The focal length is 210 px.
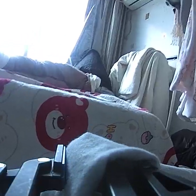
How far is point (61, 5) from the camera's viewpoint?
2696 millimetres

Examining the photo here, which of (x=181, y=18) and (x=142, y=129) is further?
(x=181, y=18)

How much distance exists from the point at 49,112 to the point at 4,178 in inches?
28.38

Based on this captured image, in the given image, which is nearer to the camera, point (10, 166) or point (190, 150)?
point (10, 166)

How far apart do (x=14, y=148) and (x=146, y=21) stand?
2.452 metres

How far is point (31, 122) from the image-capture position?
0.758 m

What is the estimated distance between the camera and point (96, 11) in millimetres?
2844

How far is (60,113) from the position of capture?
31.91 inches

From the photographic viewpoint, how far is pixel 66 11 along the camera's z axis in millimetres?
2720

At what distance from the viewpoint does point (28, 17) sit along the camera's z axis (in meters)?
2.540

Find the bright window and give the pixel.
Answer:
[33, 12]

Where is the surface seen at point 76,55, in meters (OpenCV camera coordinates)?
(-0.273, -0.574, 2.749)

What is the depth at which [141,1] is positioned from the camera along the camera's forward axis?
2705 millimetres

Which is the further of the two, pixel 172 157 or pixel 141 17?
pixel 141 17

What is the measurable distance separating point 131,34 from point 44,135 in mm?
2441

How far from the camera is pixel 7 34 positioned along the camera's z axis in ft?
8.028

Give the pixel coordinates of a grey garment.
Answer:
[103,153]

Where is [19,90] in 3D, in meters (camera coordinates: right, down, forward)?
(-0.291, -0.030, 0.742)

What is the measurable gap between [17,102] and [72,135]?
0.255 meters
